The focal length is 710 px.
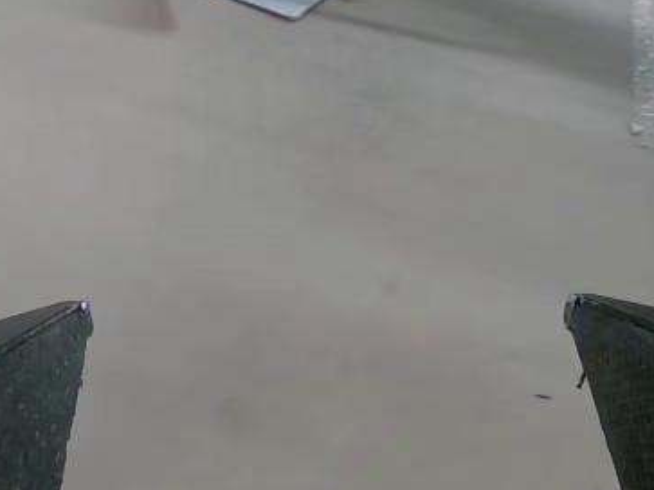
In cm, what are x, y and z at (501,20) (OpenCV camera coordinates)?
(8.8, -11.4, 37.0)

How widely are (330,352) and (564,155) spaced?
5.67 inches

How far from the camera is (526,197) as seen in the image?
0.910 ft

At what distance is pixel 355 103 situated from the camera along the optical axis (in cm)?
31.0

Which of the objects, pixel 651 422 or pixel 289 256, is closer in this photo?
pixel 651 422

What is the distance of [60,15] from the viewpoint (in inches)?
13.21

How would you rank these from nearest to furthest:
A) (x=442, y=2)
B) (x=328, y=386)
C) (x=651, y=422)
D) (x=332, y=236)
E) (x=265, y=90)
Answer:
(x=651, y=422), (x=328, y=386), (x=332, y=236), (x=265, y=90), (x=442, y=2)

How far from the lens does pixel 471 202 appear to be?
0.27 metres

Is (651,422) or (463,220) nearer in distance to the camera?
(651,422)

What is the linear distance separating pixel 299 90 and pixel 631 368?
0.24 meters

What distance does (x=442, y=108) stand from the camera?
1.024 feet

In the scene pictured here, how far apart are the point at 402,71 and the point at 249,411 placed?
7.49 inches

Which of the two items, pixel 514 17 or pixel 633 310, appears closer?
pixel 633 310

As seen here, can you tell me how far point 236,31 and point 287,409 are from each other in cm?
20.5

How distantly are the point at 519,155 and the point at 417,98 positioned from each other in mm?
52

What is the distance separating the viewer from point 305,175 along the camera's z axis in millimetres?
274

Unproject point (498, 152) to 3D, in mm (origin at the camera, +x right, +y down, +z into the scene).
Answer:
(70, -38, 296)

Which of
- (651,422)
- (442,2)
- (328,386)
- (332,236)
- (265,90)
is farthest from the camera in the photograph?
(442,2)

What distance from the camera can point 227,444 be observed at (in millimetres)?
189

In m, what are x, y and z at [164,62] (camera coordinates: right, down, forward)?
(-0.072, -0.081, 0.317)

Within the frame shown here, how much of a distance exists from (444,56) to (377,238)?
0.13 m

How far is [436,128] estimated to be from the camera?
30.3cm

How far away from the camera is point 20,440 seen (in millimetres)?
72
